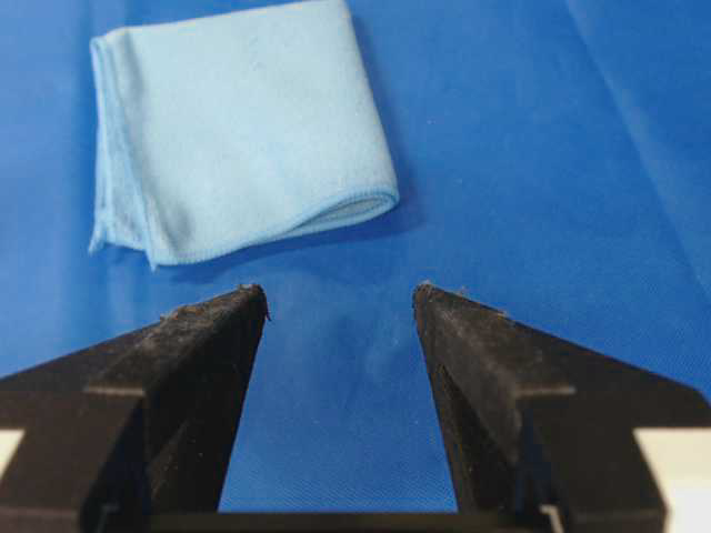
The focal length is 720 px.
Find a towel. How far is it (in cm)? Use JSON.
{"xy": [240, 128], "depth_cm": 37.4}
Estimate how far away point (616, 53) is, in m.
0.398
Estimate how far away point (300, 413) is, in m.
0.311
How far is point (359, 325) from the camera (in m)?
0.329
